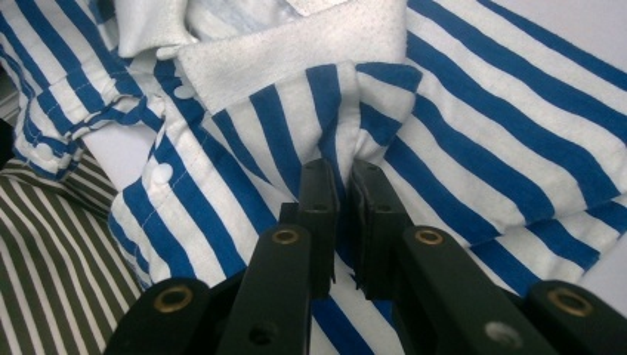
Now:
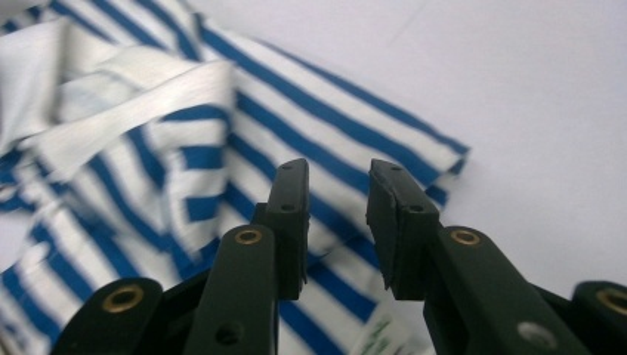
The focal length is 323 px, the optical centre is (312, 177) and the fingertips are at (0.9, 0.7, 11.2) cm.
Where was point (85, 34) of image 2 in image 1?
out of view
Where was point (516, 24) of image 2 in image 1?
out of view
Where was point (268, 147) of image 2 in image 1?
[430, 94]
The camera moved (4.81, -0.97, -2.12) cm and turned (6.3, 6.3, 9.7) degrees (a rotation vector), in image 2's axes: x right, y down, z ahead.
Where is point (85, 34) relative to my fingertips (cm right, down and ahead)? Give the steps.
Match in image 1: out of view, so can't triangulate
Estimated depth ≈ 18.5 cm
Right of the camera ≈ -13.2 cm
Down from the camera ≈ -8.3 cm
From the fingertips = (right, down, depth) - fingertips = (-13.2, -8.3, 18.5) - (0.9, 0.7, 11.2) = (-14.1, -9.0, 7.3) cm
Would the fingertips close on that exact spot? no
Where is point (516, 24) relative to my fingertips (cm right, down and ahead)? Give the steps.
Match in image 1: out of view, so can't triangulate
Estimated depth ≈ 17.6 cm
Right of the camera ≈ 11.3 cm
Down from the camera ≈ -8.4 cm
From the fingertips = (right, down, depth) - fingertips = (11.3, -8.4, 17.6) - (0.9, 0.7, 11.2) = (10.4, -9.1, 6.4) cm
Would the fingertips close on that exact spot? no
